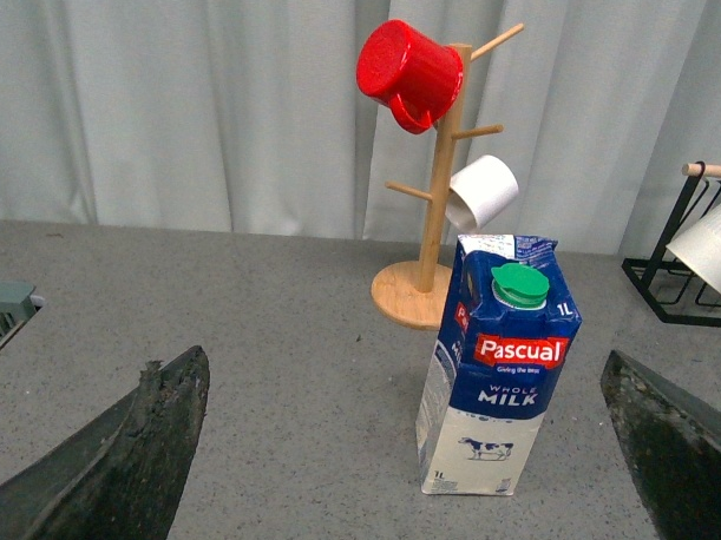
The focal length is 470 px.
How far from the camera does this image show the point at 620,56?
22.52 inches

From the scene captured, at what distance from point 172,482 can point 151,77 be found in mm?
628

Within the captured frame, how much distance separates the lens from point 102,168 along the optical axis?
2.168ft

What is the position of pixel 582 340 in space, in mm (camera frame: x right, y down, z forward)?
(259, 82, 548)

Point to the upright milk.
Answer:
(502, 367)

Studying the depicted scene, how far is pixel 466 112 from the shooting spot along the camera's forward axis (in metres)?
0.604

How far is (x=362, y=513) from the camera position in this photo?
0.355 m

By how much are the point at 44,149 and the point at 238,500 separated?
0.573 m

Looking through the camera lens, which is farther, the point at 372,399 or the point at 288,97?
the point at 288,97

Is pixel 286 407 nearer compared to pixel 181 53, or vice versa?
pixel 286 407

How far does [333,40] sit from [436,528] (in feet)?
1.716

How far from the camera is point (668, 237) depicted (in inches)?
23.34

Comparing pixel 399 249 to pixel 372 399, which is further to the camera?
pixel 399 249

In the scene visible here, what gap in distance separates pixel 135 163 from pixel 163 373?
0.659m

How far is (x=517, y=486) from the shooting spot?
1.253 feet

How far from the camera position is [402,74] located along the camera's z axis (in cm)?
38.9

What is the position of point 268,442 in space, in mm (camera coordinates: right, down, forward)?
(-79, 149, 402)

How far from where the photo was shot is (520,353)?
0.907 feet
